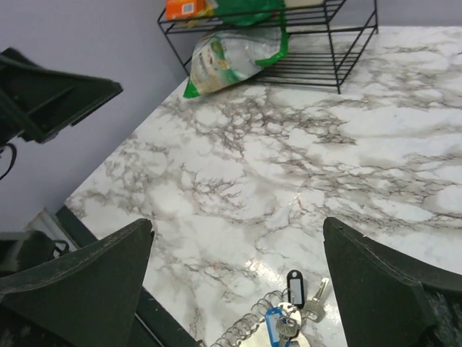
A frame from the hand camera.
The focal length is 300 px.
### how much further does the gripper need to advance to be level with the silver key at pixel column 313, row 309
Roughly is fine. Write numbers in words.
Thirty-nine millimetres

### How much left-right adjustment before the fingers are lined up with the silver key at pixel column 313, row 309? Roughly is fine. Write numbers in words.
Right by eighty-five millimetres

